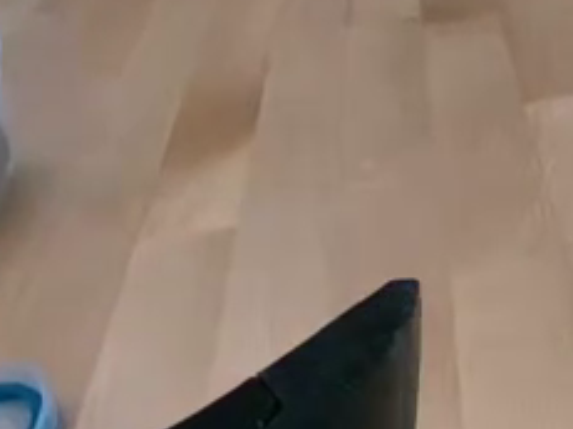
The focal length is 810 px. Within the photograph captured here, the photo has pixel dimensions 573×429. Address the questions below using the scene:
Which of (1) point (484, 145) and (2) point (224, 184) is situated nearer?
(1) point (484, 145)

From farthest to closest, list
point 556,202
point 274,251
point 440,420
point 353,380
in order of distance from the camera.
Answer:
point 274,251 > point 556,202 > point 440,420 > point 353,380

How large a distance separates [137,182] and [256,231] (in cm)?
8.5

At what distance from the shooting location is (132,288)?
0.368 m

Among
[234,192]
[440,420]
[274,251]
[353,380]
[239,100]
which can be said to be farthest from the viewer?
[239,100]

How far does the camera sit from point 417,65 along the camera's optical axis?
1.459 feet

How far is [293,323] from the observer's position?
32.4 cm

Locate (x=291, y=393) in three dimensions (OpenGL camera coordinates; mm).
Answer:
(1, -16, -75)

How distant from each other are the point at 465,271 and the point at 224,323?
3.84 inches

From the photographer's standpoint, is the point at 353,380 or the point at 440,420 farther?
the point at 440,420

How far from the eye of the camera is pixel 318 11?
20.76 inches

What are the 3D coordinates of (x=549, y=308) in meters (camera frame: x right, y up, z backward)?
(0.098, -0.036, -0.290)

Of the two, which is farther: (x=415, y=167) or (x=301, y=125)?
(x=301, y=125)

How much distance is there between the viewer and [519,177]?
1.147 feet

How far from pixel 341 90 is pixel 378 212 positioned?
0.109m

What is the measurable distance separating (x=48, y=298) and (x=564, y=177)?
0.229 metres

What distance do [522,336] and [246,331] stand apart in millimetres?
109

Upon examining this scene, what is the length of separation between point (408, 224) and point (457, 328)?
65 millimetres

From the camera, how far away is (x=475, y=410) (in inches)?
10.57

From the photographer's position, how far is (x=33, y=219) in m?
0.430

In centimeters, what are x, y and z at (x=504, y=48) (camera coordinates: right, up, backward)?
(12.1, 9.3, -43.4)

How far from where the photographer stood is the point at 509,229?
1.073 ft

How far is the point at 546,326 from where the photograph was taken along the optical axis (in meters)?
0.285
